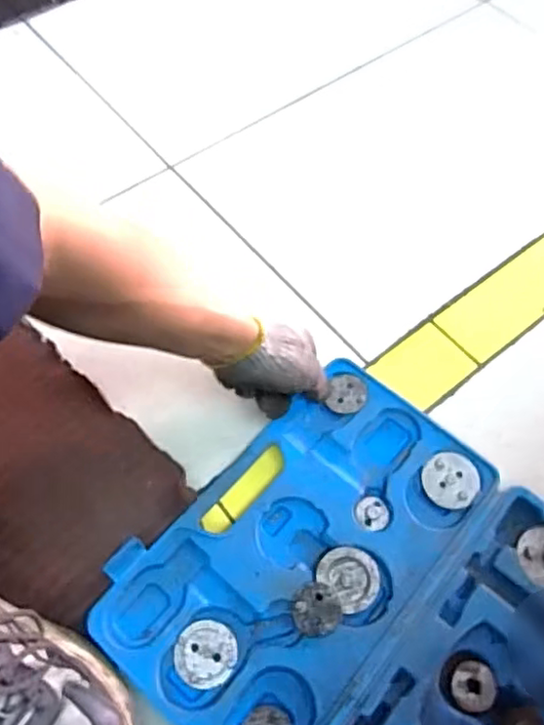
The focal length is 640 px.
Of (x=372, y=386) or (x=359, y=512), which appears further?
(x=372, y=386)

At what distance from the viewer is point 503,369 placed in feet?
2.215

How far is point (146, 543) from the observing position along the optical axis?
55.1cm

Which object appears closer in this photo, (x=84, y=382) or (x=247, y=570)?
(x=247, y=570)

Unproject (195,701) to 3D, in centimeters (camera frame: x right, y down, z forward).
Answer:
(-6.0, 26.4, 50.0)

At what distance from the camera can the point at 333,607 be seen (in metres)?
0.523

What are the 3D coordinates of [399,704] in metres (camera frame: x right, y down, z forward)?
(0.098, 0.264, 0.494)

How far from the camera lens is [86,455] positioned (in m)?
0.606

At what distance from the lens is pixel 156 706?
49.3 cm

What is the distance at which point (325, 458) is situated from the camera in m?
0.601

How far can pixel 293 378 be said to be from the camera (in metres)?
0.563

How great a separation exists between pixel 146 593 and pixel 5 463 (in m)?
0.186

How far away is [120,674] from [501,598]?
12.52 inches

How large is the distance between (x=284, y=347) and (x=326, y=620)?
0.227 meters

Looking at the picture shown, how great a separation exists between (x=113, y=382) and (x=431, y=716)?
0.410 m

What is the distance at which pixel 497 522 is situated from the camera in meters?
0.568

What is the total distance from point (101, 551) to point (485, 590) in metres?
0.333

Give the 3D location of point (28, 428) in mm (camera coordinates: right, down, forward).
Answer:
(-235, 64, 613)

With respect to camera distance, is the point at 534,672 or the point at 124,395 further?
the point at 124,395

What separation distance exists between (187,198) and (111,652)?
53.9 cm

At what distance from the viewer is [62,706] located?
45.6cm
